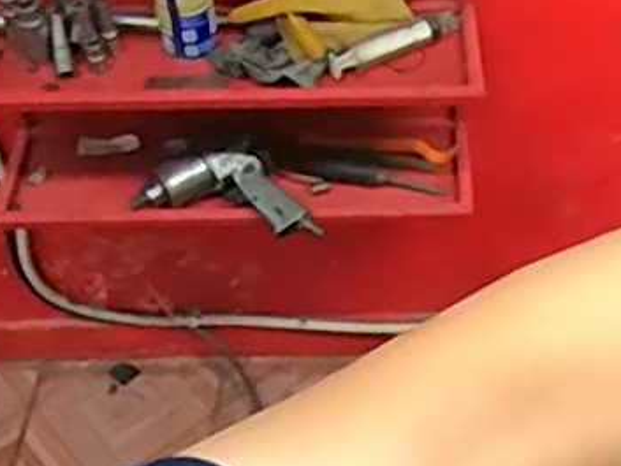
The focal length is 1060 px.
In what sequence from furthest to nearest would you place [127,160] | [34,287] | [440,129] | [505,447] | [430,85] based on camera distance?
[34,287] → [127,160] → [440,129] → [430,85] → [505,447]

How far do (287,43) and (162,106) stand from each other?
182 millimetres

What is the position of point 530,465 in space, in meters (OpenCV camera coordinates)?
(0.075, 0.079, 0.358)

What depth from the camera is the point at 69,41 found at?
1356 millimetres

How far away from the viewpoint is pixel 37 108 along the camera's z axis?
52.96 inches

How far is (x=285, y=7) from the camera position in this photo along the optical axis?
4.167 ft

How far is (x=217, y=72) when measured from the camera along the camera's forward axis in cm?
128.8

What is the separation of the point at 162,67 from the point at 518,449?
40.27 inches

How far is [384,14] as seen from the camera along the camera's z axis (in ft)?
4.28

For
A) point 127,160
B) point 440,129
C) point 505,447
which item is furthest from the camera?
point 127,160

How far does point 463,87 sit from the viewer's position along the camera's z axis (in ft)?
3.95

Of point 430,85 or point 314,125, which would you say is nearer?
point 430,85

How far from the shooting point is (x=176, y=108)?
1.31 m

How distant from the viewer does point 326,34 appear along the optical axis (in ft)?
4.07

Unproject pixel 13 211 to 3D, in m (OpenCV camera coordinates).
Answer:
(-0.409, -0.030, 1.520)

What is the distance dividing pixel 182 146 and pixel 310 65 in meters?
0.29

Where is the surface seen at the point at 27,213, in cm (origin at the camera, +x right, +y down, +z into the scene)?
(-39.3, -2.8, 153.1)

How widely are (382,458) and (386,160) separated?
41.63 inches

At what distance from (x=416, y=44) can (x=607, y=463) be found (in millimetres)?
932

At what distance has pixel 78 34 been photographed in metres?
1.35

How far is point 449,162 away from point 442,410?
1.05 m

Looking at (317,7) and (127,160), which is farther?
(127,160)

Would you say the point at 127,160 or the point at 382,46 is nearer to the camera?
the point at 382,46
